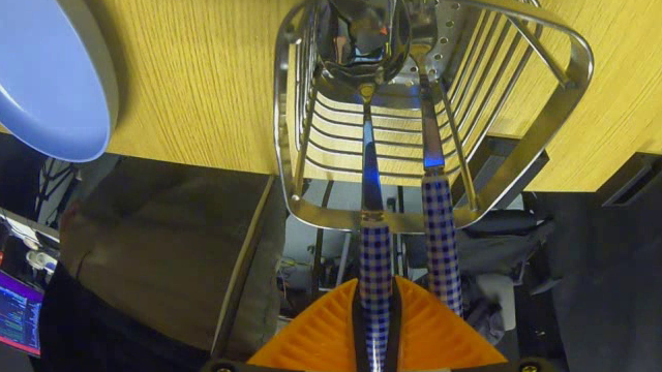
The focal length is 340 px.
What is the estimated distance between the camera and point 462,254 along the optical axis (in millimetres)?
953

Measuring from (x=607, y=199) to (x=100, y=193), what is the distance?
65.2 centimetres

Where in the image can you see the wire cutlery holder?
(568, 63)

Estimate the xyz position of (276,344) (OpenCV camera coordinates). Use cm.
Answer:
(-1.9, 5.8, 9.6)

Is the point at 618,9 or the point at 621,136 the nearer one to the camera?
the point at 618,9

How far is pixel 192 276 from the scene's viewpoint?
0.361 metres

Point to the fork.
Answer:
(443, 240)

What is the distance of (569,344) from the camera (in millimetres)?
751

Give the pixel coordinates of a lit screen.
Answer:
(5,305)

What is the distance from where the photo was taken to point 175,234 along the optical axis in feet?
1.308

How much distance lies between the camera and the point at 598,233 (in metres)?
0.715

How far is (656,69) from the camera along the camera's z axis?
145mm

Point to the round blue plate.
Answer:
[30, 57]

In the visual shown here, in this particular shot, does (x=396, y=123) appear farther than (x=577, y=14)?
Yes

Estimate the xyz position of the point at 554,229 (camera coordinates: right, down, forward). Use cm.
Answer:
(68.0, 17.8, 87.9)

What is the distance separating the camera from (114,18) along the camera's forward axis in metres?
0.169

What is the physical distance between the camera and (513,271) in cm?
98.4

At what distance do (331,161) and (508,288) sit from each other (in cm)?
93.4

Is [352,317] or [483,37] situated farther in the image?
[483,37]

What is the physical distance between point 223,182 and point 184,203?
0.231 ft

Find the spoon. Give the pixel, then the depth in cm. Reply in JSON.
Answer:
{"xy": [374, 250], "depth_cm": 12.5}

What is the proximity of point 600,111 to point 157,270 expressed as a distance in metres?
0.471
